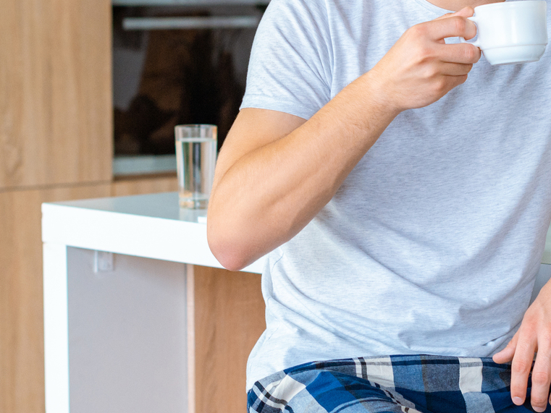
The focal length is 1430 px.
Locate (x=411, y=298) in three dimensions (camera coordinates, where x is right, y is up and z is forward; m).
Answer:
(0.16, -0.11, 1.68)

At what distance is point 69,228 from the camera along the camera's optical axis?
92.2 inches

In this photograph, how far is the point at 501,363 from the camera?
5.57ft

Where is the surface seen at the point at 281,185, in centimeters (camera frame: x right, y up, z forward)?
(1, 2, 157)

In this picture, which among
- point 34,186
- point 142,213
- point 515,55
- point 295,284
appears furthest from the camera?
point 34,186

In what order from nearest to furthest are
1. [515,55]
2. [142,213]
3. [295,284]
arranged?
[515,55], [295,284], [142,213]

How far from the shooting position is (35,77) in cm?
379

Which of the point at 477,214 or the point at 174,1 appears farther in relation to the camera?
the point at 174,1

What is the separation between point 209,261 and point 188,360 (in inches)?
16.3

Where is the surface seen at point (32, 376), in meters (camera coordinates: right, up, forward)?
(-0.64, -0.45, 3.83)

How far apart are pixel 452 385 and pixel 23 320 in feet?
7.59

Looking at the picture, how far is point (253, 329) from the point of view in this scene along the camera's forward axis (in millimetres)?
2498

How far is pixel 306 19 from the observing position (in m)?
1.71

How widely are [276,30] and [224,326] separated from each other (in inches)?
35.0

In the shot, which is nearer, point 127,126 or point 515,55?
point 515,55

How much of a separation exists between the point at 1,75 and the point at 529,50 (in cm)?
246

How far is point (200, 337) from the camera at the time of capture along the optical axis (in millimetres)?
2457

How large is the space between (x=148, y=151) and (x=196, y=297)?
66.1 inches

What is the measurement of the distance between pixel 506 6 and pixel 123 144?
2.65 metres

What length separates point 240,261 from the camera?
1.65 metres

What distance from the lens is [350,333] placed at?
5.57 ft

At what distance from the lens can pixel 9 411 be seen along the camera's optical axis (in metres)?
3.80
